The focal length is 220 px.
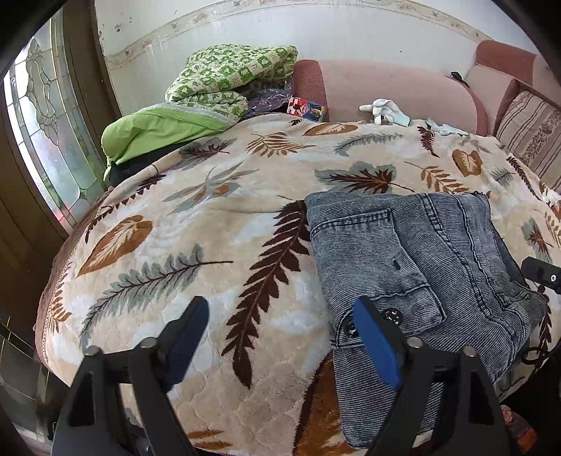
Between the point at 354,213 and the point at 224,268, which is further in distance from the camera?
the point at 224,268

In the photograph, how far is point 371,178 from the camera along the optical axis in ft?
1.029

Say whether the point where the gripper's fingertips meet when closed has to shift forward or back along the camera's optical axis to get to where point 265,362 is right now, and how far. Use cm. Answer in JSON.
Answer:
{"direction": "forward", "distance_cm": 2.0}

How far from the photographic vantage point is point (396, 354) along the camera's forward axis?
2.50 inches

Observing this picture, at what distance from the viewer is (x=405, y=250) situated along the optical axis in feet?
0.511

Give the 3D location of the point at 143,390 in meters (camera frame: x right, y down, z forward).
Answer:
(-0.043, 0.047, 0.045)

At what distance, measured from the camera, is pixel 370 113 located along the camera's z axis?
539 mm

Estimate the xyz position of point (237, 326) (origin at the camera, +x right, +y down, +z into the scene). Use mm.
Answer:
(-36, 73, 173)

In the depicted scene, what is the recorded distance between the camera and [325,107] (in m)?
0.552

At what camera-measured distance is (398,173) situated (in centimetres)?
31.9

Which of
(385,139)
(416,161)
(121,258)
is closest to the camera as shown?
(121,258)

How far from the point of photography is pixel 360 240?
0.175 m

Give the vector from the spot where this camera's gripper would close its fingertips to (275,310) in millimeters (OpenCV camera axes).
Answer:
(-3, 25, 50)

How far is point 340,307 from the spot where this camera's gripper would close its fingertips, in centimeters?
4.1

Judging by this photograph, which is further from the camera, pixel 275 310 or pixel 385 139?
pixel 385 139

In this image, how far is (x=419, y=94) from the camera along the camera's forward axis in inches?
18.90

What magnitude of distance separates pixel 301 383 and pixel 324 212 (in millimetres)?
153

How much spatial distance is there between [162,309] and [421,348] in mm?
217

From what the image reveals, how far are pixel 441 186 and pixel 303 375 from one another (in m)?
0.360

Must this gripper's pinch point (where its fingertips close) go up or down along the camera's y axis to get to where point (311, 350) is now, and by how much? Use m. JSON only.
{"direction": "down", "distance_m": 0.051}

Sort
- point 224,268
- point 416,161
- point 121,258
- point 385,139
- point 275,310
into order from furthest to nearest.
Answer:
point 385,139 → point 416,161 → point 121,258 → point 224,268 → point 275,310

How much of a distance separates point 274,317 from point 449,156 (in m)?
0.520

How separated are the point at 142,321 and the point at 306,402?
0.176 metres

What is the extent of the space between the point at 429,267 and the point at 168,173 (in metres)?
0.507

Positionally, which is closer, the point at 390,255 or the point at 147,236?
the point at 390,255

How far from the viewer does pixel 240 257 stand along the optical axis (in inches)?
8.87

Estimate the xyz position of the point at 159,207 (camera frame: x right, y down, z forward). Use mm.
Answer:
(-213, -60, 336)
